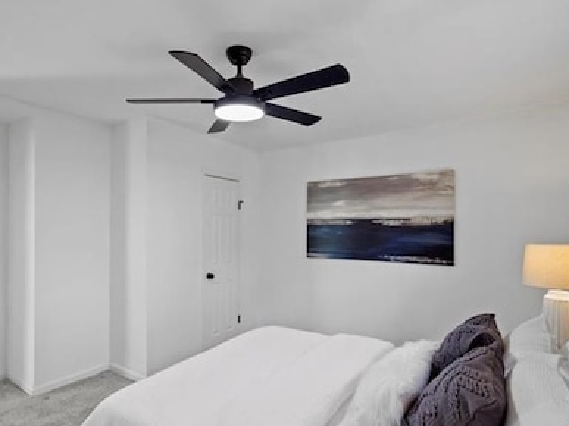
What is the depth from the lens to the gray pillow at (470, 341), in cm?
160.1
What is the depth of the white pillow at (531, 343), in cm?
167.7
